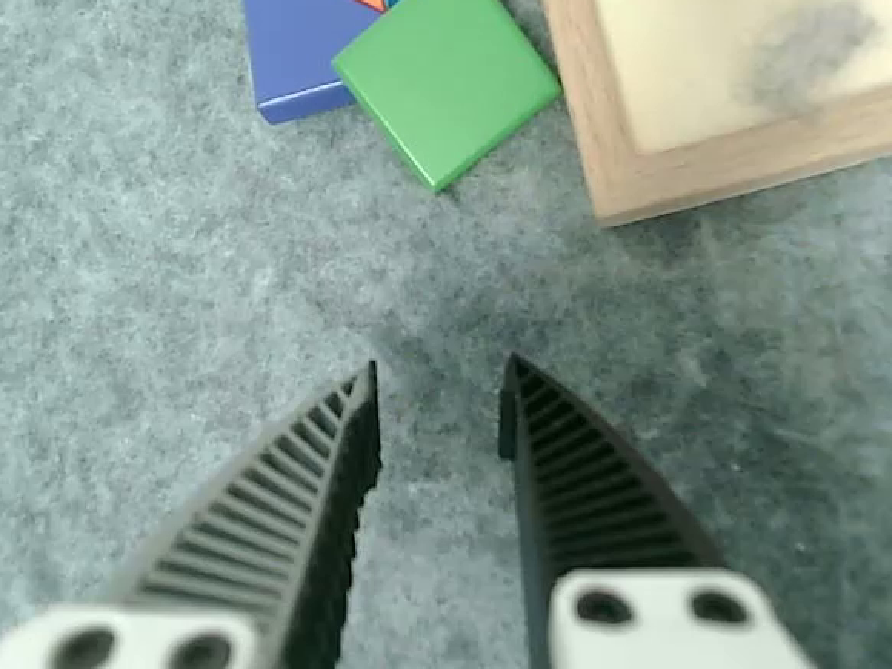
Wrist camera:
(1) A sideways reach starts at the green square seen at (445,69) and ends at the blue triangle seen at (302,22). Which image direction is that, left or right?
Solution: Left
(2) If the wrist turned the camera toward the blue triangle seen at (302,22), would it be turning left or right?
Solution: Left
